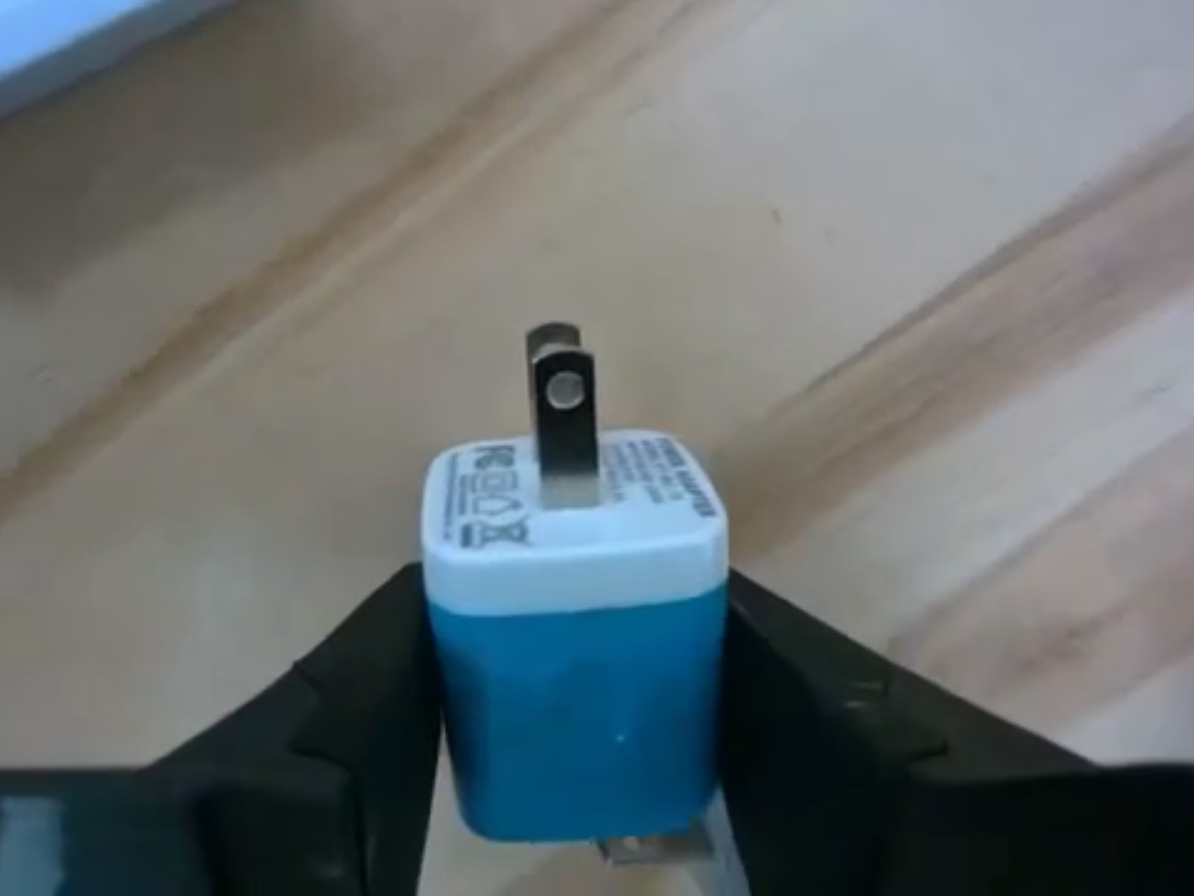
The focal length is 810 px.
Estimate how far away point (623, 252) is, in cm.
10.4
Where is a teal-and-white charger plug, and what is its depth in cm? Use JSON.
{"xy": [575, 518], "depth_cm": 8.6}
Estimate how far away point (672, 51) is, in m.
0.096
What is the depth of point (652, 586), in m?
0.081
